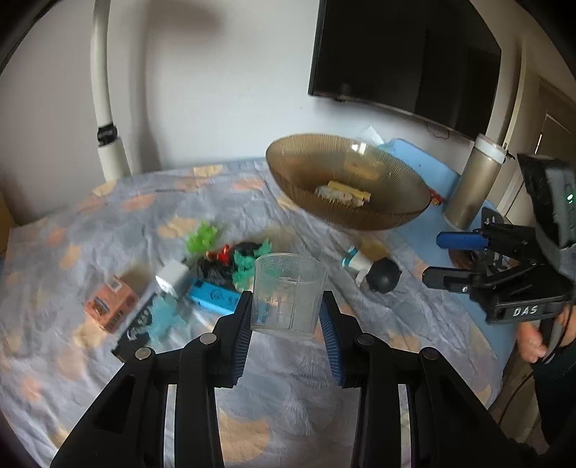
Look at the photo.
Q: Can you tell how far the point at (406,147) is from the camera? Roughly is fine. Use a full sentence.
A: Along the camera's viewing axis, the point at (406,147) is 49 centimetres out.
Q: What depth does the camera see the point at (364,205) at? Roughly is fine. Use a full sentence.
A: Seen from the camera, the point at (364,205) lies at a depth of 36 centimetres.
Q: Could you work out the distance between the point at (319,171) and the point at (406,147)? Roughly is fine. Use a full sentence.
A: As the crow flies, the point at (319,171) to the point at (406,147) is 29 centimetres.
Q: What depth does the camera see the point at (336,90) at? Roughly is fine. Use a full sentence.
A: The camera's distance to the point at (336,90) comes out to 31 centimetres.
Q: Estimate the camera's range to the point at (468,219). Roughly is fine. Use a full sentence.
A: Seen from the camera, the point at (468,219) lies at a depth of 33 centimetres.
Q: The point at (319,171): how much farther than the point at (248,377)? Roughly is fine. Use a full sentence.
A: The range offset of the point at (319,171) beyond the point at (248,377) is 26 centimetres.
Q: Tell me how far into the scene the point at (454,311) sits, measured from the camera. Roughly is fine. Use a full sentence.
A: The distance from the camera to the point at (454,311) is 21 centimetres.
